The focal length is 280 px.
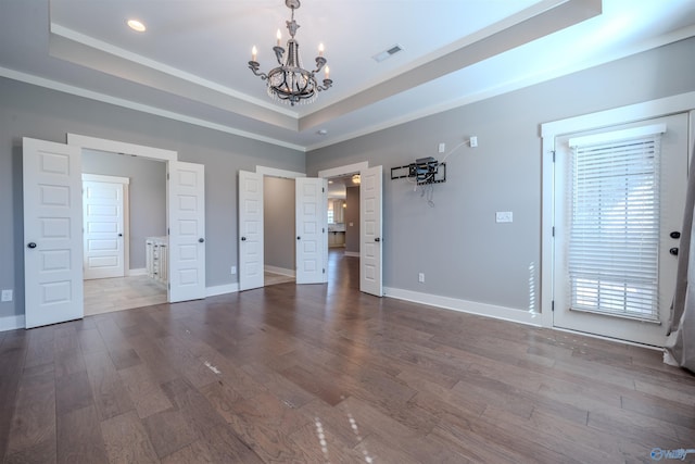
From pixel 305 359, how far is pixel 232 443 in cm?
98

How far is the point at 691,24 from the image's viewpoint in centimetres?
239

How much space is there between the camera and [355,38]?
9.78ft

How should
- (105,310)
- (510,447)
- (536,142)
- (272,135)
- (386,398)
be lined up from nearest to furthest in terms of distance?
1. (510,447)
2. (386,398)
3. (536,142)
4. (105,310)
5. (272,135)

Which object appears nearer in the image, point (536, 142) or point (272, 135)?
point (536, 142)

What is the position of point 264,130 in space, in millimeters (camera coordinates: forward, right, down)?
(5027, -1476, -1794)

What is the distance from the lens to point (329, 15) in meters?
2.66

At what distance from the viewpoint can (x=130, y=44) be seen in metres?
3.08

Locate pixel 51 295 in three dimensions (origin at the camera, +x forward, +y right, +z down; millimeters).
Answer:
(3312, -3464, 737)

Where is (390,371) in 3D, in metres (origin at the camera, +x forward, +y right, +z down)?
(2.25, 0.34, 1.11)

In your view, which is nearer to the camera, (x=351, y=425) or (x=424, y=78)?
(x=351, y=425)

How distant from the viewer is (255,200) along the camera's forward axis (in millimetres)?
5195

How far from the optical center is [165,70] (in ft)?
11.6

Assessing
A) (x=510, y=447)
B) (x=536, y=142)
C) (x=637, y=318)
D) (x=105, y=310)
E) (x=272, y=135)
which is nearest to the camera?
(x=510, y=447)

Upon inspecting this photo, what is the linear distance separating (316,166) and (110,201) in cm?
472

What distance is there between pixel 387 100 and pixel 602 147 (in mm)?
2430

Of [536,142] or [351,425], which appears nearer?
[351,425]

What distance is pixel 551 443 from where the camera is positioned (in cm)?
150

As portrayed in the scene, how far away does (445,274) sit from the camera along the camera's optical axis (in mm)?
4000

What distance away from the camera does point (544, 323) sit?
3.20m

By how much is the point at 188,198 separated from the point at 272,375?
334 cm

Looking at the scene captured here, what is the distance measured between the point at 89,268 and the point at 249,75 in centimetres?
570

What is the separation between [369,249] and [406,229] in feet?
2.44
